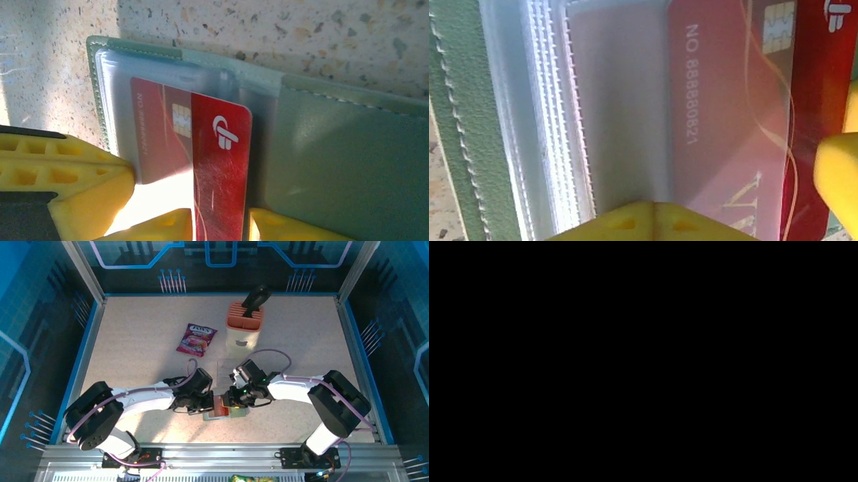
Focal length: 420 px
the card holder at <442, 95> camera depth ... 70 millimetres
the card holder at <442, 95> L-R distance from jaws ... left: 35 millimetres
